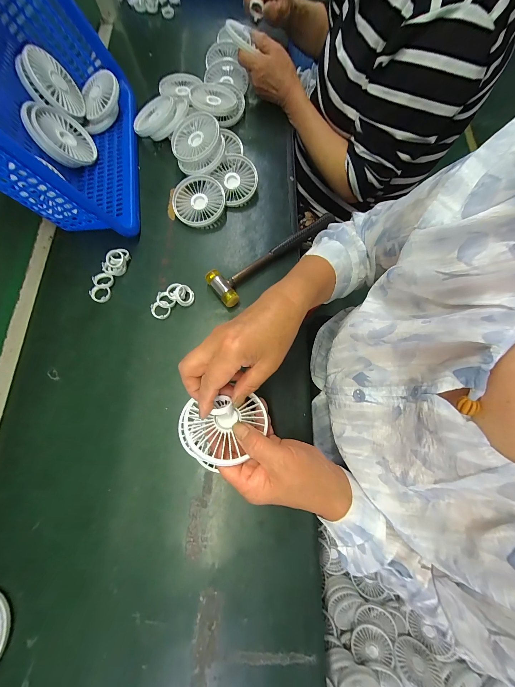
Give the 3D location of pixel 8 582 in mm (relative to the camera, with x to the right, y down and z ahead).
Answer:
(-278, 266, 276)

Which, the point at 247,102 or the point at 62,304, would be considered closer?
the point at 62,304

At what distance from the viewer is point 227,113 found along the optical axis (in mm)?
453

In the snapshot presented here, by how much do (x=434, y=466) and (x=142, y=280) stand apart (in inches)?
16.65

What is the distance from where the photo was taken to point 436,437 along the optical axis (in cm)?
19.1

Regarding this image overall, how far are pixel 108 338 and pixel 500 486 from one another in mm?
434

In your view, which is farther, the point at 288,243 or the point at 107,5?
the point at 107,5

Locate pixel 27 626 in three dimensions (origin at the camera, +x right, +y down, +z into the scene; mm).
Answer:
(-249, 305, 267)

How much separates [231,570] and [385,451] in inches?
8.98

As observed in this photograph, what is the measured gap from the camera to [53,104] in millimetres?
383

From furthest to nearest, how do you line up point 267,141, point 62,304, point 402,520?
point 267,141 → point 62,304 → point 402,520

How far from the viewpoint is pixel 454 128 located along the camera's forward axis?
1.544 feet

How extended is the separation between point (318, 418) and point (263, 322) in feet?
0.801

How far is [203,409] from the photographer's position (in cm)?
24.1

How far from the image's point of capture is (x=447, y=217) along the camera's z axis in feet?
0.617

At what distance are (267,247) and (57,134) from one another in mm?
368

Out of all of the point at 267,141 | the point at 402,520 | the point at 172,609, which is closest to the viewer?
the point at 402,520

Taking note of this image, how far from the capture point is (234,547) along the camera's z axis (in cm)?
29.5

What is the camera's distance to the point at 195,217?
16.10 inches

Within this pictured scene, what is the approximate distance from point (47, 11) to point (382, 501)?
2.528ft

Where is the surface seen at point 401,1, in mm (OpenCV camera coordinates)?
(206, -491, 353)

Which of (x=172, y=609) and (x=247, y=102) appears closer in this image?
(x=172, y=609)

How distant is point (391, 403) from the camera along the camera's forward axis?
0.250m
